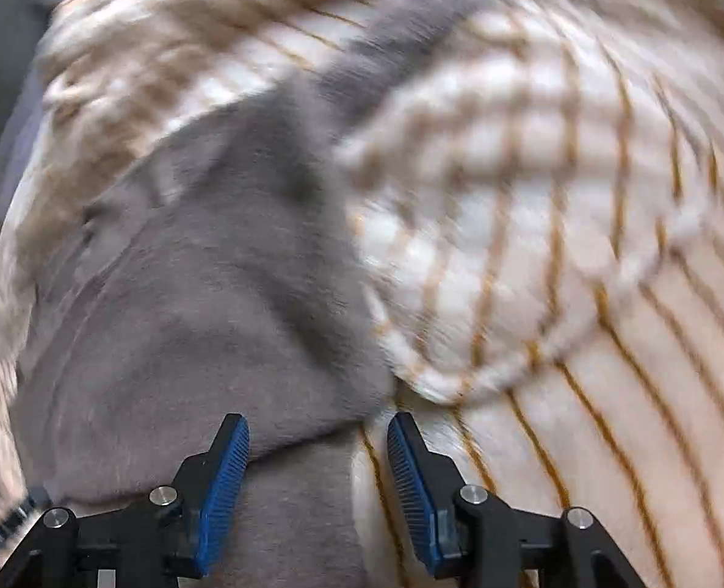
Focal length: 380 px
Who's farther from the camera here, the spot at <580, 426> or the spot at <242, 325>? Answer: The spot at <242, 325>
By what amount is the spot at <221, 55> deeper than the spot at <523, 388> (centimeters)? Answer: 10.7 centimeters
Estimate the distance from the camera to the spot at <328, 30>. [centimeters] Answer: 17.6 centimeters
